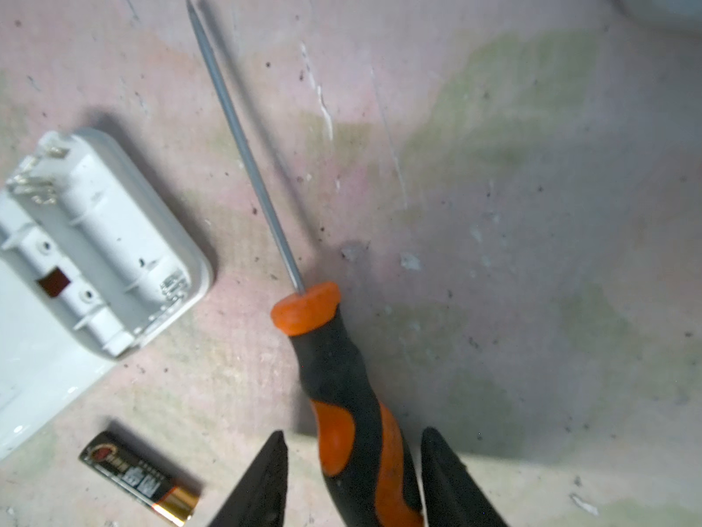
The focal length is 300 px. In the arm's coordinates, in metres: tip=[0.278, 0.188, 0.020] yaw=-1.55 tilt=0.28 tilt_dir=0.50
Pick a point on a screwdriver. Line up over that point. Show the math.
Screwdriver: at (364, 453)
Where the gripper would land: (347, 446)
Error right in the picture ≈ 0.007 m
Error up in the picture ≈ 0.011 m (measured parallel to the ground, though from here the point appears below the landing spot)
Picture right, in the arm's axes = (cos(yaw), sin(yaw)) = (cos(-1.55), sin(-1.55)) = (0.021, -1.000)
Picture up, in the arm's axes = (-sin(yaw), cos(yaw)) = (1.000, 0.021)
Move = error right × picture right + error up × picture up = 0.007 × (0.021, -1.000) + 0.011 × (1.000, 0.021) = (0.011, -0.007) m
New position = tip + move = (0.278, 0.188) + (0.011, -0.007) = (0.289, 0.181) m
Length of the move = √(0.011² + (-0.007)²) = 0.013 m
Lined up already (within 0.02 m)? 0.013 < 0.02, so yes
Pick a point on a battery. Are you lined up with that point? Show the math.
Battery: at (113, 460)
Where the gripper would land: (347, 446)
Error right in the picture ≈ -0.083 m
Error up in the picture ≈ -0.012 m
Picture right, in the arm's axes = (cos(yaw), sin(yaw)) = (cos(-1.55), sin(-1.55)) = (0.021, -1.000)
Picture up, in the arm's axes = (-sin(yaw), cos(yaw)) = (1.000, 0.021)
Move = error right × picture right + error up × picture up = -0.083 × (0.021, -1.000) + (-0.012) × (1.000, 0.021) = (-0.014, 0.083) m
New position = tip + move = (0.278, 0.188) + (-0.014, 0.083) = (0.264, 0.271) m
Length of the move = √((-0.014)² + 0.083²) = 0.084 m
Lined up (within 0.02 m)? 0.084 ≥ 0.02, so no
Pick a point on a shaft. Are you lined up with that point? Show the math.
Shaft: at (265, 203)
Where the gripper would land: (347, 446)
Error right in the picture ≈ -0.025 m
Error up in the picture ≈ 0.070 m
Picture right, in the arm's axes = (cos(yaw), sin(yaw)) = (cos(-1.55), sin(-1.55)) = (0.021, -1.000)
Picture up, in the arm's axes = (-sin(yaw), cos(yaw)) = (1.000, 0.021)
Move = error right × picture right + error up × picture up = -0.025 × (0.021, -1.000) + 0.070 × (1.000, 0.021) = (0.069, 0.026) m
New position = tip + move = (0.278, 0.188) + (0.069, 0.026) = (0.347, 0.214) m
Length of the move = √(0.069² + 0.026²) = 0.074 m
Lined up (within 0.02 m)? 0.074 ≥ 0.02, so no
